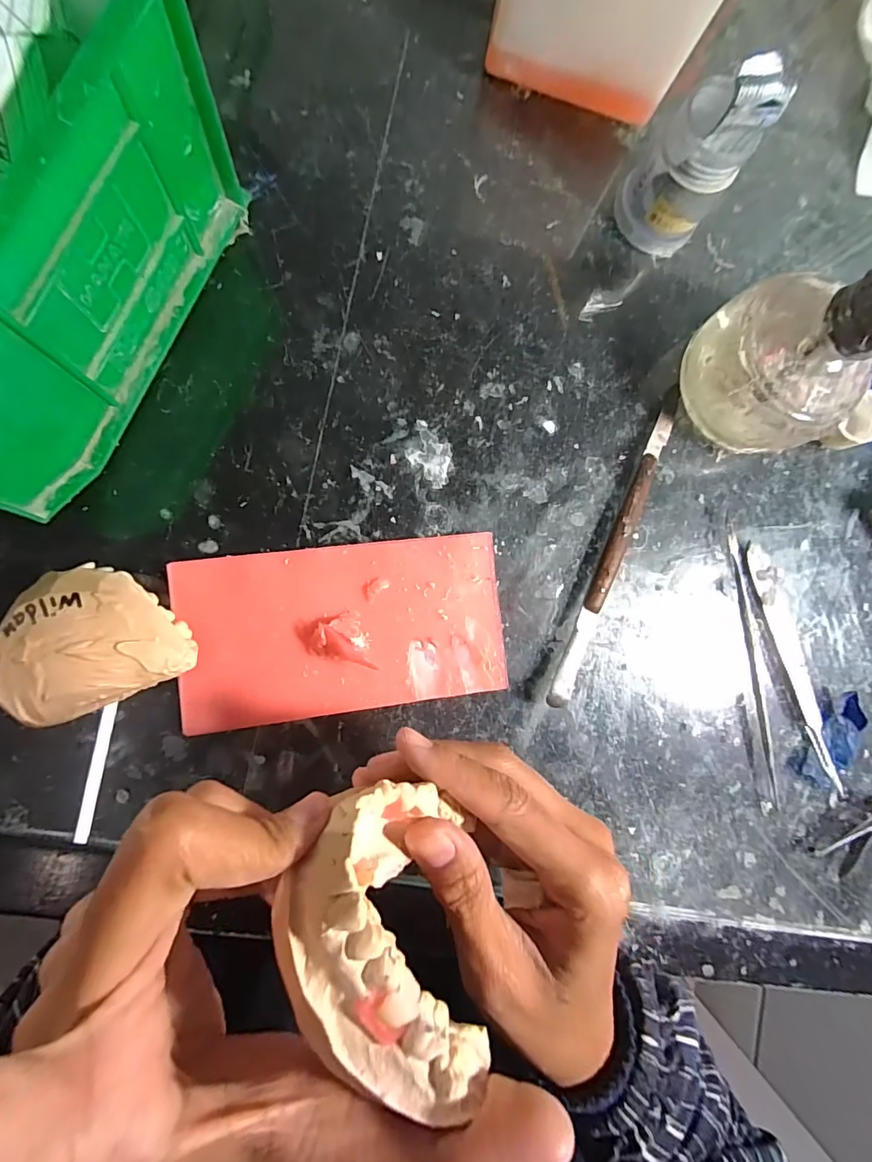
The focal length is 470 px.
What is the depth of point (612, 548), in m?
0.23
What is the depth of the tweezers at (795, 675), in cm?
24.8
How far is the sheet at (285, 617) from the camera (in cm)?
21.4
